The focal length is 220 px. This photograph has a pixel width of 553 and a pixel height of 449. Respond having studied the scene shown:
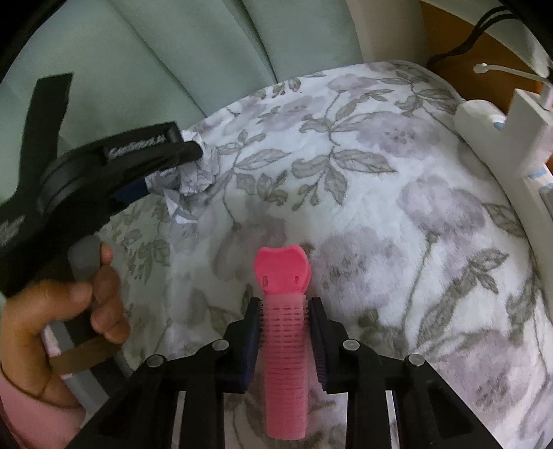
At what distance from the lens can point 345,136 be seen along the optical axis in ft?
0.567

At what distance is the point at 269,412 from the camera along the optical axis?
3.03 inches

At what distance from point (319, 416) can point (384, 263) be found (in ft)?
0.320

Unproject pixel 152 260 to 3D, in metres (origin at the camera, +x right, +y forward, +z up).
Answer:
(-0.140, 0.215, -0.038)

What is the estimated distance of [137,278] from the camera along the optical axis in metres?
0.217

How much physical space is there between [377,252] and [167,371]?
0.398 ft

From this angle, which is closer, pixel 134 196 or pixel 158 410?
pixel 158 410

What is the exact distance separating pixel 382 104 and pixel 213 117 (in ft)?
0.747

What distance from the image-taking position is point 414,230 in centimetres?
11.4

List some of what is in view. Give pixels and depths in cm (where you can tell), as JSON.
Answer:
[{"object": "pink sleeve", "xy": [33, 418]}, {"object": "paper ball", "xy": [193, 173], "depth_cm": 17.7}, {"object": "flower-printed blanket", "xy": [368, 145], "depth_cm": 15.9}, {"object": "white power strip", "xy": [492, 117]}, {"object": "pink hair roller", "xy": [284, 369], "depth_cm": 8.6}]

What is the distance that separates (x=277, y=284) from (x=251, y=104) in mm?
260

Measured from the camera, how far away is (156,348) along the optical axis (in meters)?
0.158

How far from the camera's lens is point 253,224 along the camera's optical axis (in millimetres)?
170

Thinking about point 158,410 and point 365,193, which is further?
point 365,193

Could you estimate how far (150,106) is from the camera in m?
0.255

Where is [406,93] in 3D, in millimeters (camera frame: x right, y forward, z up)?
(134, 171, 144)

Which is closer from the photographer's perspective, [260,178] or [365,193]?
[365,193]

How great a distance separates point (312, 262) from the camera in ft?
0.440
